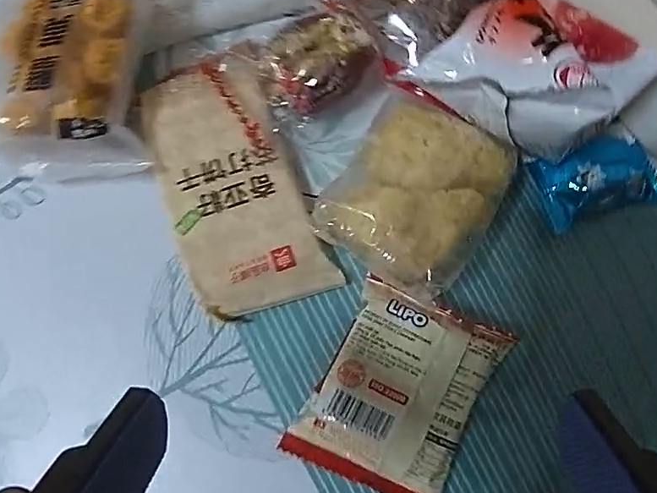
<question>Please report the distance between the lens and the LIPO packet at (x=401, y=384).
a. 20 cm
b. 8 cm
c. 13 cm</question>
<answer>a.</answer>
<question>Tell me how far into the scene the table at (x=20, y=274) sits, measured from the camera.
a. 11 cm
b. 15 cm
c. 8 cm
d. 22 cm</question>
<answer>d.</answer>
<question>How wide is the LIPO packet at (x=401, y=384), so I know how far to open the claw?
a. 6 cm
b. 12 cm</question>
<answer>a.</answer>
